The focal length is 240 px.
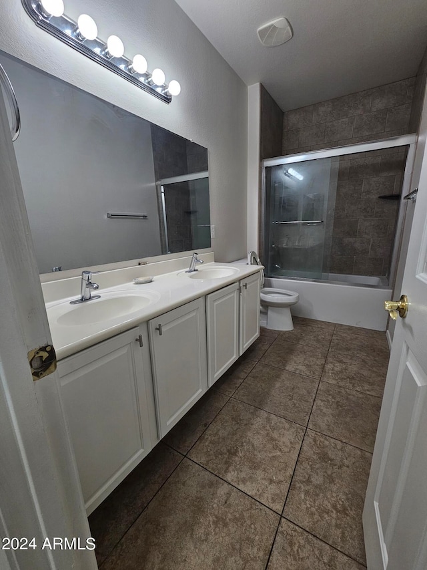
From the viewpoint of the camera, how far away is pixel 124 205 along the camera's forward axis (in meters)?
1.43

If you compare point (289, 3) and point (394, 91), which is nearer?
point (289, 3)

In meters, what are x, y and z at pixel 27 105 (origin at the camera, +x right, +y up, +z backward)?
(-0.78, 0.75, -1.00)

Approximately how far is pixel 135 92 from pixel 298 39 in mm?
1587

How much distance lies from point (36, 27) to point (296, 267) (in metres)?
2.95

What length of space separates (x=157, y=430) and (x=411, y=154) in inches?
116

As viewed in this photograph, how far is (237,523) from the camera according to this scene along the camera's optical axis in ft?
3.02

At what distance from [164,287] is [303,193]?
2559 millimetres

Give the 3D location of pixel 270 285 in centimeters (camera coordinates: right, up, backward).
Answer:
(74, 0, -305)

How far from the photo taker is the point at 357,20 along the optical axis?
5.96 feet

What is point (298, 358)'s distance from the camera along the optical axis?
2025 millimetres

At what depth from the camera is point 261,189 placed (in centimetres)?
285

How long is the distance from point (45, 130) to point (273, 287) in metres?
2.59

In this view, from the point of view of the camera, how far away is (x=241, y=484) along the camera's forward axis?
3.47 feet

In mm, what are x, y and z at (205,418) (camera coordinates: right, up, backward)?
(-50, -803, -1426)

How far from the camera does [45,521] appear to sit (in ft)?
1.25

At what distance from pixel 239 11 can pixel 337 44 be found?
948 mm

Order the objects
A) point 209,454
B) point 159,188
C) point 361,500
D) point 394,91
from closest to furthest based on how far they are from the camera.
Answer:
point 361,500, point 209,454, point 159,188, point 394,91

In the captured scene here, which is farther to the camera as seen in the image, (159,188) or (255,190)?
(255,190)

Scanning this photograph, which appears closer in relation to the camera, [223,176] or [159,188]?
[159,188]

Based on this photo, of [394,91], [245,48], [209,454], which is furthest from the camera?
[394,91]

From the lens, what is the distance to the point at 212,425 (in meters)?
1.37

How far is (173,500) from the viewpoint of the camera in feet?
3.30
